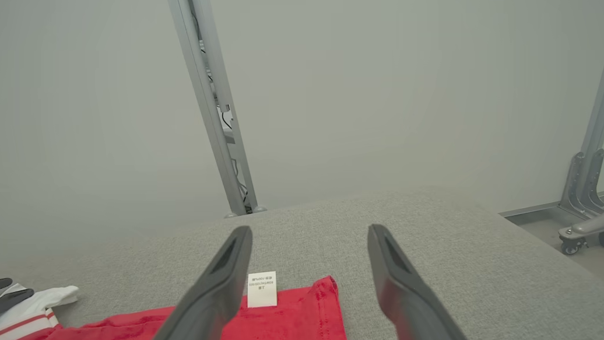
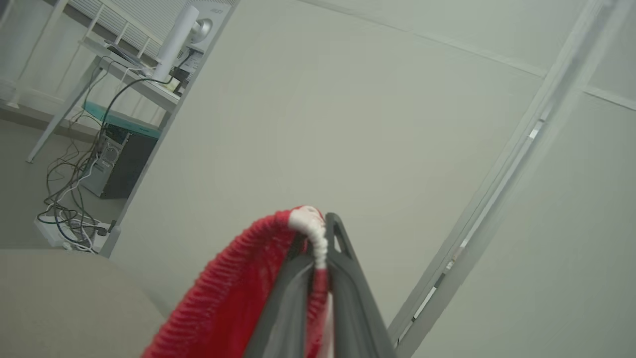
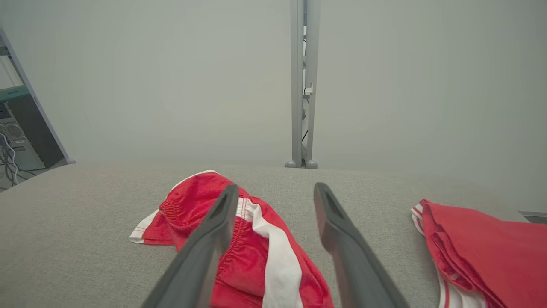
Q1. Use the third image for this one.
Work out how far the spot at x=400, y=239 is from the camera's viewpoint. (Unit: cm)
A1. approximately 26.7 centimetres

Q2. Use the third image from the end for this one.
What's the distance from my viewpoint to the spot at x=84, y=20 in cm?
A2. approximately 57.5 centimetres

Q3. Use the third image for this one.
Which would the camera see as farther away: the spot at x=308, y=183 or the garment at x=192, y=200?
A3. the spot at x=308, y=183

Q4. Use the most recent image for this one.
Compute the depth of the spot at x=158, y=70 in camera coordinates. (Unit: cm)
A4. approximately 66.3 centimetres

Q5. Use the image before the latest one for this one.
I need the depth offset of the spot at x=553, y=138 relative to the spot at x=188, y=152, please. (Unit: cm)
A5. approximately -33.8 centimetres

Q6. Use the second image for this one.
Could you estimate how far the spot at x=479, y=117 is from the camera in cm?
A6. approximately 55.2 centimetres

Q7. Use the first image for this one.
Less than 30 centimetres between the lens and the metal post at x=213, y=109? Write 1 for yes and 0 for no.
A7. 0

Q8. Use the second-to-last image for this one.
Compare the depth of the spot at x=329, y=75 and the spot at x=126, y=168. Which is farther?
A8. the spot at x=126, y=168

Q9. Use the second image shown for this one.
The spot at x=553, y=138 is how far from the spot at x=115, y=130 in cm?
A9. approximately 180.5 centimetres

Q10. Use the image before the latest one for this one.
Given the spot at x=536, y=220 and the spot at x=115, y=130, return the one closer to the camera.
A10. the spot at x=536, y=220

